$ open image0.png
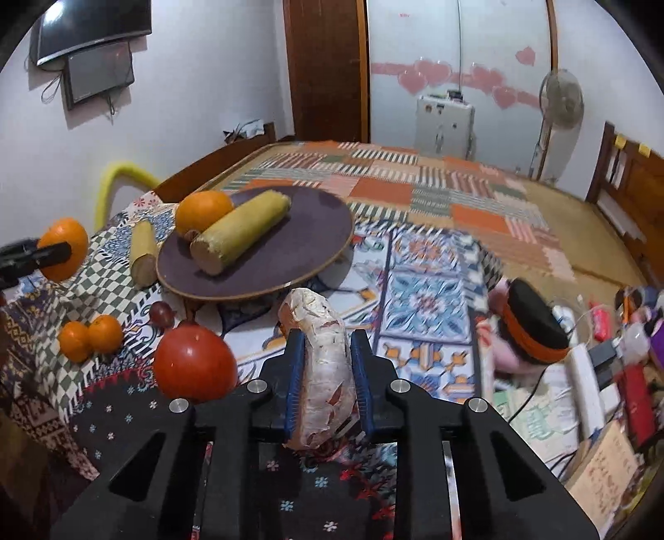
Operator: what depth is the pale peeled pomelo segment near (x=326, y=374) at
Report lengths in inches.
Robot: 4.2 inches
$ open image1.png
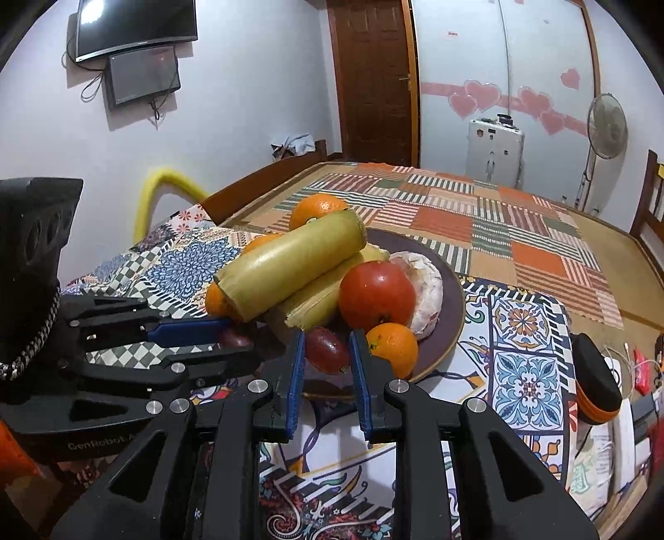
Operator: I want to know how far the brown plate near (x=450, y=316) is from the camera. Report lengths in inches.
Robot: 6.6 inches
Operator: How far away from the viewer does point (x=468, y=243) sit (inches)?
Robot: 23.8 inches
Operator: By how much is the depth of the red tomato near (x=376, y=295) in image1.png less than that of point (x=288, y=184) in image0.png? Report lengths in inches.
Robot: 27.2 inches
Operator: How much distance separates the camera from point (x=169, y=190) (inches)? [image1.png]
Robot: 45.6 inches
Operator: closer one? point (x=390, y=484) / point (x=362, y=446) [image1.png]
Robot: point (x=390, y=484)
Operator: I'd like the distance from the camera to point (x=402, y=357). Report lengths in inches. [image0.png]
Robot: 6.1 inches
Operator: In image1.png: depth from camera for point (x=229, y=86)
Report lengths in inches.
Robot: 49.4 inches
